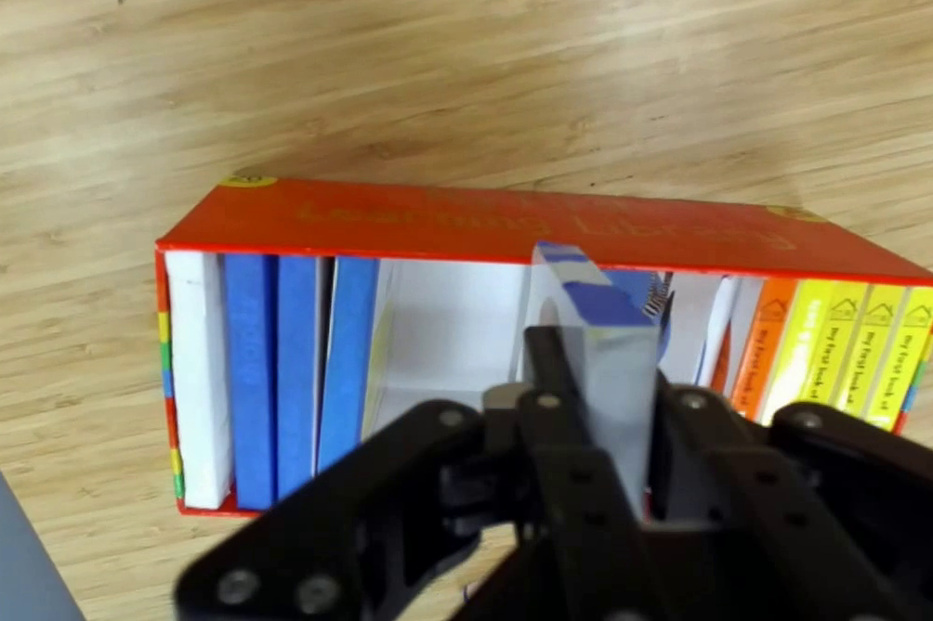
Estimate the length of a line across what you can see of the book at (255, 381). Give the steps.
Actual size ≈ 1.6 cm
Edges: (229, 382), (275, 381)
Apparent size = √((275 − 229)² + (382 − 381)²) = 46 px
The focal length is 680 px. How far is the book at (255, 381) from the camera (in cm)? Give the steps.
Distance from the camera = focal length × actual size / apparent size = 680 × 1.6 / 46 = 23.7 cm
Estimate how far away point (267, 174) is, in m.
0.297
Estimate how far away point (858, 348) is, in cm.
23.9
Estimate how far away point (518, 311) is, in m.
0.330
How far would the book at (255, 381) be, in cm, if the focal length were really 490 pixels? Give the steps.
Distance from the camera = focal length × actual size / apparent size = 490 × 1.6 / 46 = 17.0 cm
